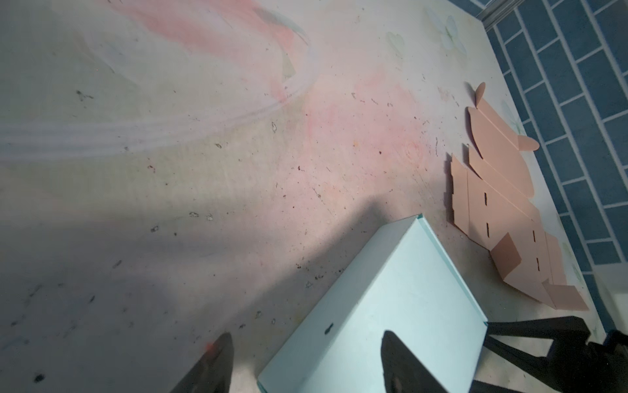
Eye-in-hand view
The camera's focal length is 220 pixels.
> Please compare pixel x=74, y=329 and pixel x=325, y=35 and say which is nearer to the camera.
pixel x=74, y=329
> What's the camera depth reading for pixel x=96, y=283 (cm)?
10.8
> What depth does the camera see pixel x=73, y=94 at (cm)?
12.1
